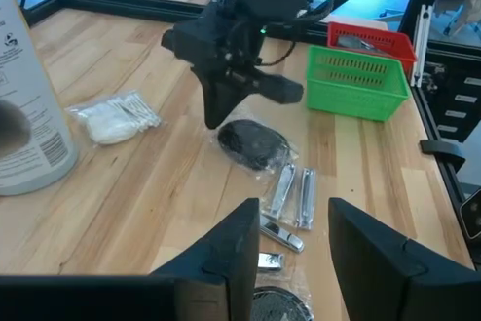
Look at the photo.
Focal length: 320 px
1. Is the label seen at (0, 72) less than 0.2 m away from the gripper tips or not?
Nope
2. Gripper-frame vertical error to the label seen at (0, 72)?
Up 0.033 m
